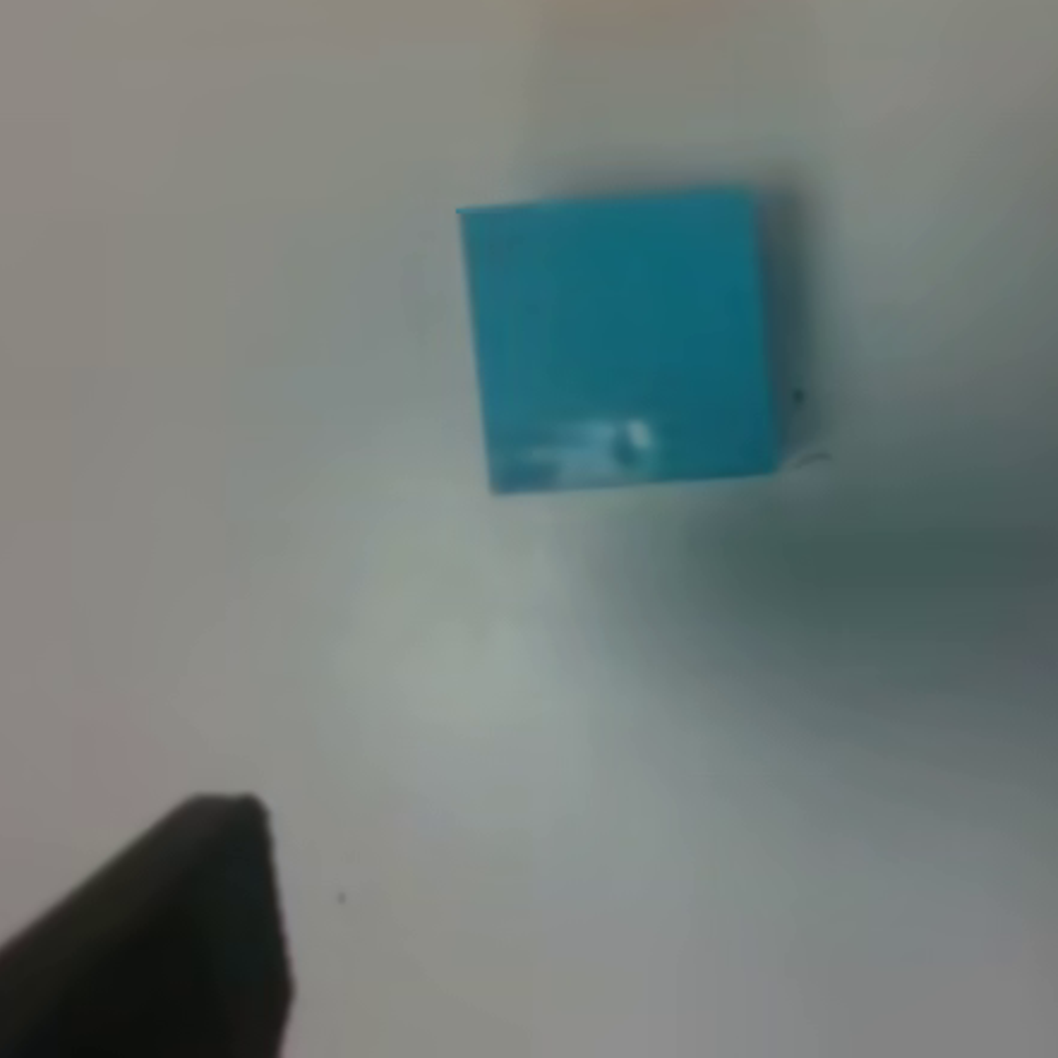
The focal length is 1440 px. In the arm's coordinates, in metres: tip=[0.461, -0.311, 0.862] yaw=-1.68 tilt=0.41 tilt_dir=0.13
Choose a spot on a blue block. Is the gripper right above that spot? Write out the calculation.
Blue block: at (620, 313)
Going straight down, the gripper lands at: (778, 685)
Gap right in the picture: about -0.020 m
Gap up in the picture: about 0.055 m
Picture right, in the arm's axes = (cos(yaw), sin(yaw)) = (cos(-1.68), sin(-1.68)) = (-0.109, -0.994)
Picture up, in the arm's axes = (-sin(yaw), cos(yaw)) = (0.994, -0.109)
Move = gap right * picture right + gap up * picture up = -0.020 * (-0.109, -0.994) + 0.055 * (0.994, -0.109) = (0.057, 0.014) m
Target = tip + move = (0.461, -0.311) + (0.057, 0.014) = (0.518, -0.297) m
Length of the move = sqrt(0.057^2 + 0.014^2) = 0.059 m
Lined up (within 0.02 m)? 0.059 >= 0.02, so no
